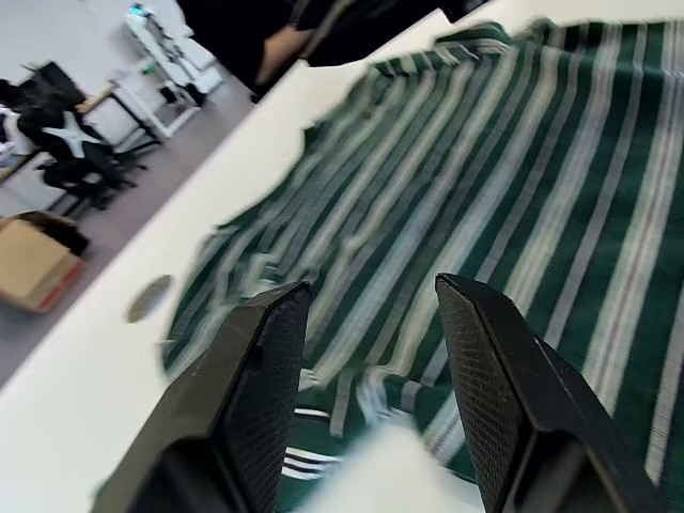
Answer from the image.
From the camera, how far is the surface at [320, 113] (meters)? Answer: ~0.448 meters
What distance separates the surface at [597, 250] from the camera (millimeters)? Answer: ~178 millimeters
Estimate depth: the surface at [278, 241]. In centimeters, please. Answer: ~31.6 centimeters
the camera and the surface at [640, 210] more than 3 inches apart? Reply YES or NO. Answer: YES
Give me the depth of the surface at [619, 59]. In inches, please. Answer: ~9.9 inches
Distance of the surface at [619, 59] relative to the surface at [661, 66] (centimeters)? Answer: ~3.1 centimeters
